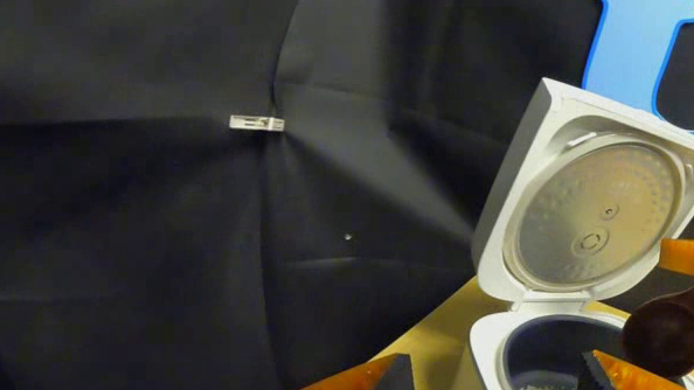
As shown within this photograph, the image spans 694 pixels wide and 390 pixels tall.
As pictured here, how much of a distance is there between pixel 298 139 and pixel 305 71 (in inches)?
5.30

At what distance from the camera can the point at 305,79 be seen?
638 mm

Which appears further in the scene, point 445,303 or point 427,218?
point 427,218

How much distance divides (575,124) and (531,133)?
0.04 metres

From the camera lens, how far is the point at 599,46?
0.40 m

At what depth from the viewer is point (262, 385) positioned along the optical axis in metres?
0.75

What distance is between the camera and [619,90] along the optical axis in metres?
0.40

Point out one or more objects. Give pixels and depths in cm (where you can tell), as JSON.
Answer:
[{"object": "dark inner pot", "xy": [554, 376], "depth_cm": 34.8}, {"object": "dark wooden spoon", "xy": [677, 324]}]

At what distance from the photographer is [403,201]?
2.379ft

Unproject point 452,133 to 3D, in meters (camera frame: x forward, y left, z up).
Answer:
(0.623, -0.179, 0.122)

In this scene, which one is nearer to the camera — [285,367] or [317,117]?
[317,117]

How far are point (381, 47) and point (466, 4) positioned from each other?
173mm

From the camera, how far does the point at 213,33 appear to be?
20.11 inches

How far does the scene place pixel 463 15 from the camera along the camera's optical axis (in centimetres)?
53.0

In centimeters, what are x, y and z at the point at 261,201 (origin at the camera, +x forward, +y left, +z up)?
(68.4, 16.2, -1.3)

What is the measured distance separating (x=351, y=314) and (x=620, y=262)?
0.58 m

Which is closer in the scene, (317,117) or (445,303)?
(445,303)

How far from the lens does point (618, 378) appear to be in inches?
3.52
